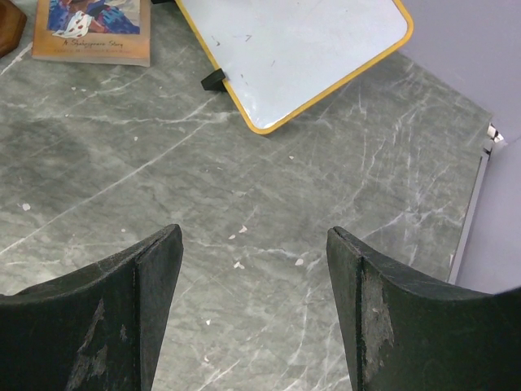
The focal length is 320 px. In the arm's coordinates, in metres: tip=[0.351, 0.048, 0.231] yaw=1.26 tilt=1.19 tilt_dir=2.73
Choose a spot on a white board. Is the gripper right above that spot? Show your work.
White board: at (285, 53)
Where the gripper would land: (216, 264)
Error right in the image ≈ 0.062 m
Error up in the image ≈ 0.237 m
Image right, in the arm's axes = (cos(yaw), sin(yaw)) = (cos(1.26), sin(1.26)) = (0.306, 0.952)
Image up, in the arm's axes = (-sin(yaw), cos(yaw)) = (-0.952, 0.306)
Move = error right × image right + error up × image up = 0.062 × (0.306, 0.952) + 0.237 × (-0.952, 0.306) = (-0.207, 0.132) m
New position = tip + move = (0.351, 0.048) + (-0.207, 0.132) = (0.144, 0.180) m
Length of the move = √((-0.207)² + 0.132²) = 0.246 m
Lined up (within 0.02 m)? 0.246 ≥ 0.02, so no
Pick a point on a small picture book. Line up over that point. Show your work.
Small picture book: at (107, 32)
Where the gripper would land: (216, 264)
Error right in the image ≈ -0.147 m
Error up in the image ≈ 0.275 m
Image right, in the arm's axes = (cos(yaw), sin(yaw)) = (cos(1.26), sin(1.26)) = (0.306, 0.952)
Image up, in the arm's axes = (-sin(yaw), cos(yaw)) = (-0.952, 0.306)
Move = error right × image right + error up × image up = -0.147 × (0.306, 0.952) + 0.275 × (-0.952, 0.306) = (-0.307, -0.056) m
New position = tip + move = (0.351, 0.048) + (-0.307, -0.056) = (0.044, -0.008) m
Length of the move = √((-0.307)² + (-0.056)²) = 0.312 m
Lined up to begin with (within 0.02 m)? 0.312 ≥ 0.02, so no
